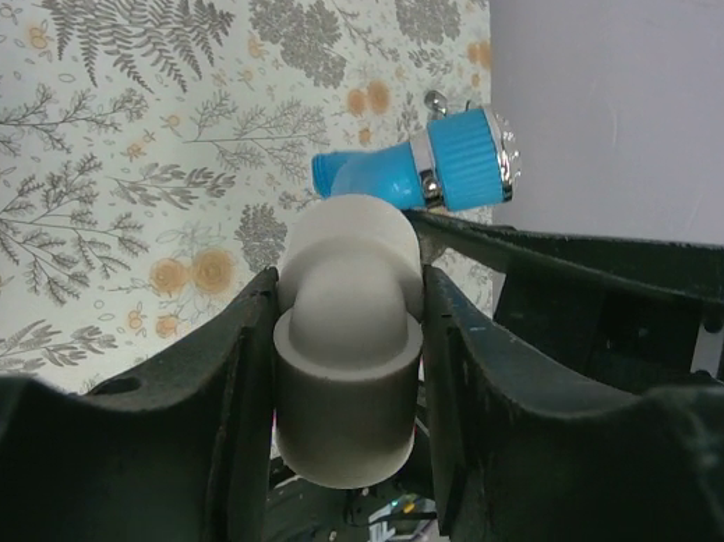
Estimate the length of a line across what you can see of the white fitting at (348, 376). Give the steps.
True size ≈ 7.2 cm
Opposite edges: (348, 195), (348, 488)
Size in the image = 488 − 195 = 293 px
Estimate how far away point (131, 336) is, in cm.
40.5
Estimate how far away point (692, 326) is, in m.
0.206
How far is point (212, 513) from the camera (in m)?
0.071
